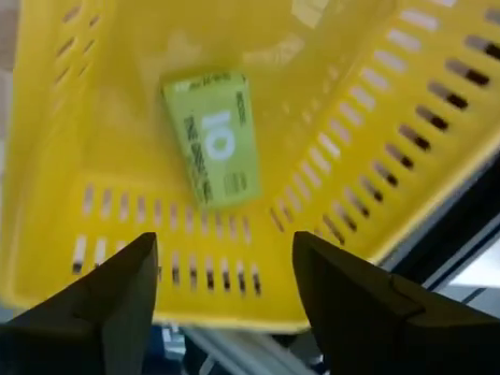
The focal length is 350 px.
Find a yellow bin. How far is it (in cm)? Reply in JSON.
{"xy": [365, 162], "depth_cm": 12.4}
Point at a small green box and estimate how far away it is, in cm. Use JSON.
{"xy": [211, 138], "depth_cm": 13.6}
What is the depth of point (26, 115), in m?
0.081
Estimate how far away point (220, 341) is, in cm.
19.8
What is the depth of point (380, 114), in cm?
12.2
